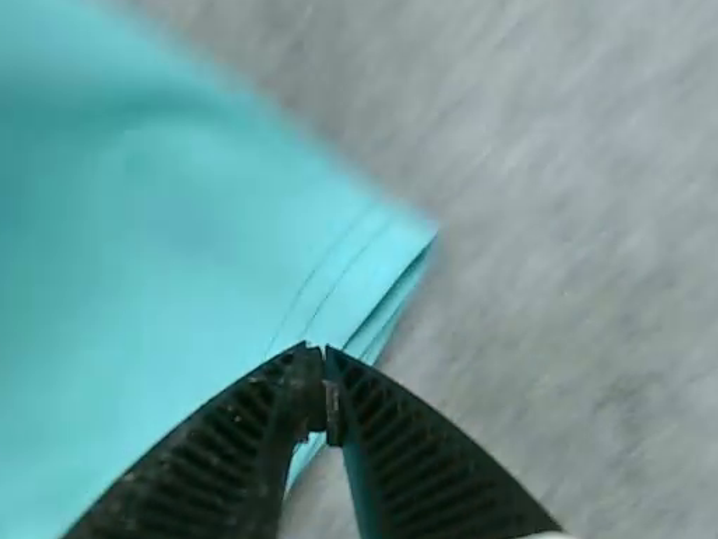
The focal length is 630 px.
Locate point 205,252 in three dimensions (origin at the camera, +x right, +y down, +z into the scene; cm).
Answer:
(-4.9, -0.5, 20.3)

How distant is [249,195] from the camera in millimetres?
205

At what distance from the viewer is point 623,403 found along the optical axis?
0.25m

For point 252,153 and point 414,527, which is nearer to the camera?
point 414,527

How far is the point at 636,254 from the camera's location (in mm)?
244

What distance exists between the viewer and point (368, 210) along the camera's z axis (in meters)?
0.21

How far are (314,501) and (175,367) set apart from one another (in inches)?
2.65

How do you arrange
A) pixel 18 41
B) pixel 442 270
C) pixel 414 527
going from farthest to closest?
1. pixel 442 270
2. pixel 18 41
3. pixel 414 527

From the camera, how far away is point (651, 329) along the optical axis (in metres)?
0.25

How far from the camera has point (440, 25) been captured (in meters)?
0.22

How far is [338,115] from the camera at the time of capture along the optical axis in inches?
8.30

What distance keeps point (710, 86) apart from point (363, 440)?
0.22 metres

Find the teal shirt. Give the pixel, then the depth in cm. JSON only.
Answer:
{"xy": [91, 272], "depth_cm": 19.5}

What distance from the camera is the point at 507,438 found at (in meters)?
0.24

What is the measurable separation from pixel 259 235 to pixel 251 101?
0.04 m

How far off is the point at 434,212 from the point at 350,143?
0.124 ft

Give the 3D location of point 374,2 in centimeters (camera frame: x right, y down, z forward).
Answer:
(0.5, -8.8, 21.1)

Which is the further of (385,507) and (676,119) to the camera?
(676,119)
